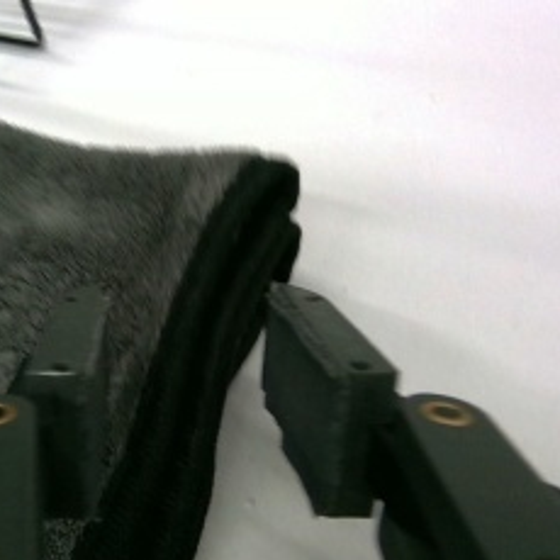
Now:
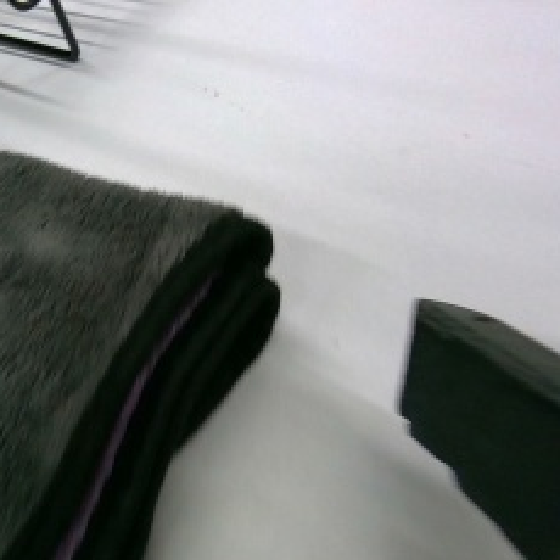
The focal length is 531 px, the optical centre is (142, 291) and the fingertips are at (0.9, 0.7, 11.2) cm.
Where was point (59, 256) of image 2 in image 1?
[75, 226]
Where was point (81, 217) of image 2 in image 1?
[88, 185]
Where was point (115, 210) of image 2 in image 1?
[126, 172]
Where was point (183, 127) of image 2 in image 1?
[163, 104]
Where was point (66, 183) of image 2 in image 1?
[63, 152]
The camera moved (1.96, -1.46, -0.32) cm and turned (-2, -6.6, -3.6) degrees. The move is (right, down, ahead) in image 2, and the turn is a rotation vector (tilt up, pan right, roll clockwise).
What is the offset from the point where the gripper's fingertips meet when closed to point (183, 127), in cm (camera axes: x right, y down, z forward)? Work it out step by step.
Match in image 1: (163, 104)
Lens distortion: small
With the camera's turn undone = (163, 104) rotated by (2, 6.6, 3.6) degrees = (238, 84)
Parallax in x = 238 - 183 = 55 px
Pixels from centre = 238 - 142 = 96 px
Depth = (focal length * move right - pixels from centre * move ahead) / parallax = (531 * 1.96 - 96 * (-0.32)) / 55 = (1040.76 - (-30.72)) / 55 = 1071.48 / 55 = 19.5 cm
Right of the camera = (x - centre x) * depth / focal length = (183 - 142) * 19.5 / 531 = 1.5 cm
Down from the camera = (y - centre y) * depth / focal length = (127 - 291) * 19.5 / 531 = -6.0 cm
Offset = (right, down, depth) - fingertips = (1.5, -6.0, 19.5) - (0.9, 0.7, 11.2) = (0.6, -6.7, 8.3) cm
Would closing now pinch that exact spot? no
